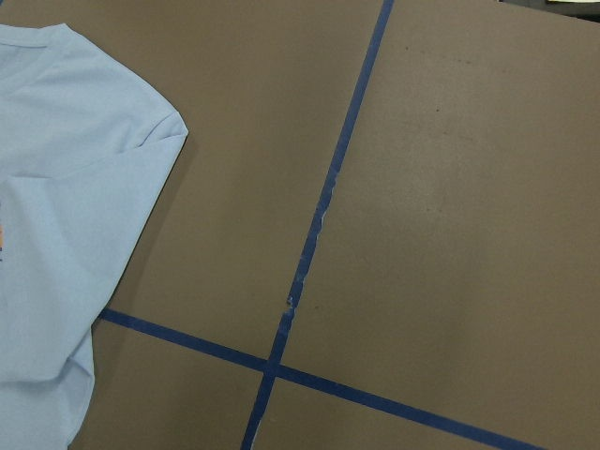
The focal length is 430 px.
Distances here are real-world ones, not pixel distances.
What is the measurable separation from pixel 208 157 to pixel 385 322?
0.710ft

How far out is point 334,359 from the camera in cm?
35.2

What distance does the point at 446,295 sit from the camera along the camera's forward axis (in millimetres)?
362

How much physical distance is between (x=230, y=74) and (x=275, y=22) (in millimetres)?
73

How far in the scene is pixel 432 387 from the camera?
1.126 feet

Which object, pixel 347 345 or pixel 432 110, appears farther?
pixel 432 110

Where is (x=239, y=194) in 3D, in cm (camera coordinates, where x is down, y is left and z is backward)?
(-2.6, 5.6, -39.3)

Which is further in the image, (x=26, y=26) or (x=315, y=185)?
(x=26, y=26)

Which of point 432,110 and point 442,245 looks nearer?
point 442,245

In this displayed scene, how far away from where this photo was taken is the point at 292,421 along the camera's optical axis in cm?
34.1

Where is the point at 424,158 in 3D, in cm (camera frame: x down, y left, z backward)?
(-5.9, -11.2, -39.5)

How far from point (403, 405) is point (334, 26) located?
0.36 metres

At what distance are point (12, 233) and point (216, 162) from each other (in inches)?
7.58

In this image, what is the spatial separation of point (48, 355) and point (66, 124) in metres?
0.22

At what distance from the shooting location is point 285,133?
408 millimetres

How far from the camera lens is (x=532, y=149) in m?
0.39

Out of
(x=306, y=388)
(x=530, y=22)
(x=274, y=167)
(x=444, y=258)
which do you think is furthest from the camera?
(x=530, y=22)

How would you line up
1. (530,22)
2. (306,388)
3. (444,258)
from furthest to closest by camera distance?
(530,22)
(444,258)
(306,388)

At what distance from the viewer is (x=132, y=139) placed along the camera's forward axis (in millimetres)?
412

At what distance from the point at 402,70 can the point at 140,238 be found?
0.960ft

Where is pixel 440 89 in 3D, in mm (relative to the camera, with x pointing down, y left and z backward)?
(-128, -132, -413)

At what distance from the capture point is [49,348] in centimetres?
35.3

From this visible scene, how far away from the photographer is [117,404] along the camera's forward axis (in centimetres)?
35.0
